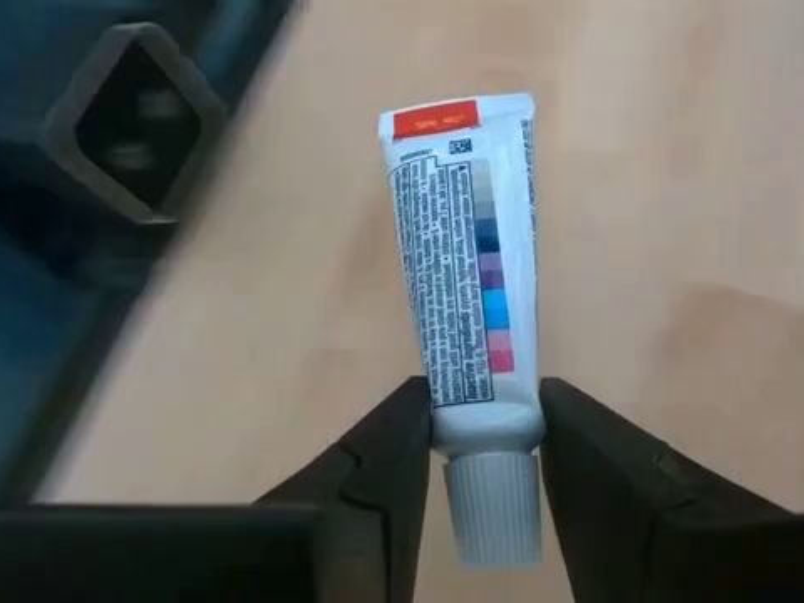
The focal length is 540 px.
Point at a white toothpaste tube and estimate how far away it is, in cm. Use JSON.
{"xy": [456, 143], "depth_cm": 9.9}
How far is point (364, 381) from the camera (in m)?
0.148
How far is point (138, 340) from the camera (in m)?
0.159
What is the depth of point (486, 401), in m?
0.096
